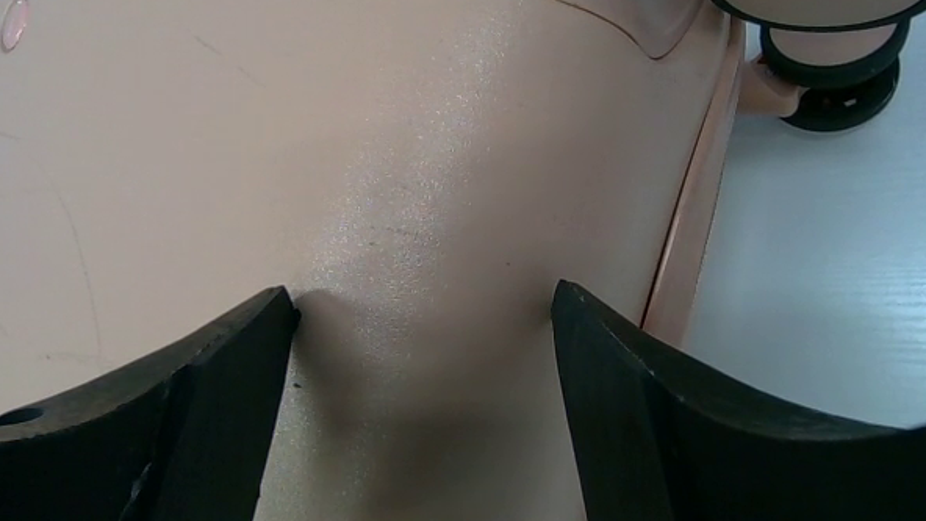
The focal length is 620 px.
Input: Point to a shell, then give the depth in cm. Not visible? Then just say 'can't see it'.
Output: x=332, y=74, 16.5 centimeters
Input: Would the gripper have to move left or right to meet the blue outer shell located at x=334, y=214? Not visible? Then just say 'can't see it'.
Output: can't see it
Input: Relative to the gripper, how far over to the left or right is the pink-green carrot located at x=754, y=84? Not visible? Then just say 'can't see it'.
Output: can't see it
